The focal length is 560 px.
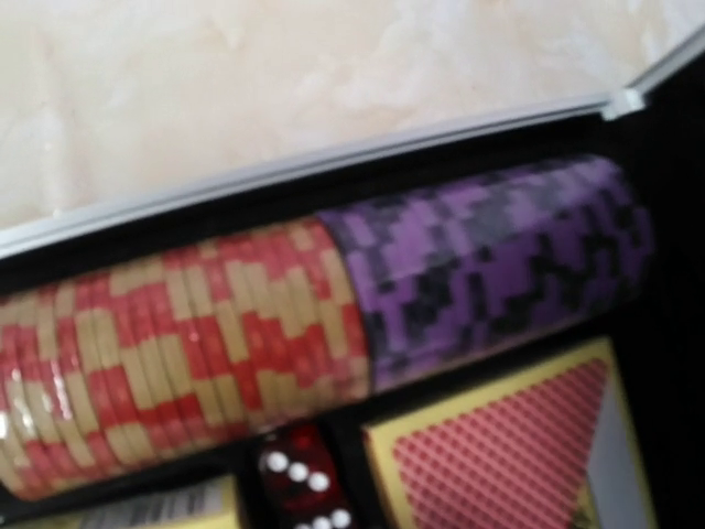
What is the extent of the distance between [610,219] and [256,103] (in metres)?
0.093

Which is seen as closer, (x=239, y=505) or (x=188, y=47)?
(x=239, y=505)

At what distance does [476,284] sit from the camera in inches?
4.11

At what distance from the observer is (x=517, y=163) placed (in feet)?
0.413

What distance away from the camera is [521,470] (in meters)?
0.119

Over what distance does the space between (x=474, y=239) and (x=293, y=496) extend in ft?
0.211

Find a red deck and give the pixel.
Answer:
[496,464]

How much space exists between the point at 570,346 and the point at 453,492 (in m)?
0.044

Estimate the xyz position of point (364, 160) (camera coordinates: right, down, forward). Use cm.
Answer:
(0.3, -2.2, 11.5)

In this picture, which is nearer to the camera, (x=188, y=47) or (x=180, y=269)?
(x=180, y=269)

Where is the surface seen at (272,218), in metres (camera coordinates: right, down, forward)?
(-0.015, -0.009, 0.115)

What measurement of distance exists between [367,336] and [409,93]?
0.281 ft

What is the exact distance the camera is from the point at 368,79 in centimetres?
15.4

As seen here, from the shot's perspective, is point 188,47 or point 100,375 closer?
point 100,375

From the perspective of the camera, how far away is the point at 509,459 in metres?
0.119

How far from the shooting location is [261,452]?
11.3 centimetres

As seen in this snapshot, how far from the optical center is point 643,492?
126mm

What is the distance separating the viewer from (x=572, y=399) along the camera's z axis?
125mm
